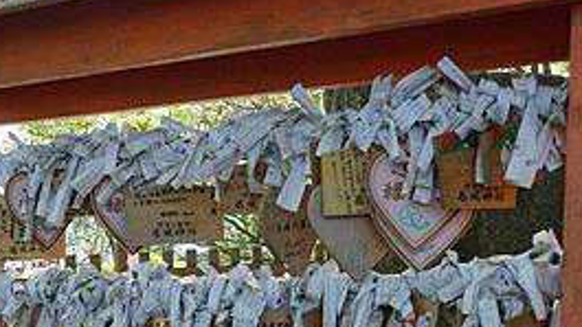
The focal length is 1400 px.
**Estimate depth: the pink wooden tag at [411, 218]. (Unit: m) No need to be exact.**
around 1.4m

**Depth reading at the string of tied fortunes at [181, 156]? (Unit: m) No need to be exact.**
around 1.5m

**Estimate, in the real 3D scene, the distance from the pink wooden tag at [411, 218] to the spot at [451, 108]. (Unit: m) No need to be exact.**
around 0.1m

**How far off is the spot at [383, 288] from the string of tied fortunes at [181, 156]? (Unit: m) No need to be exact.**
around 0.3m

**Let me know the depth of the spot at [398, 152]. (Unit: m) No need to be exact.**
around 1.3m

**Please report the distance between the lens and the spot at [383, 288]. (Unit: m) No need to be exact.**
around 1.4m

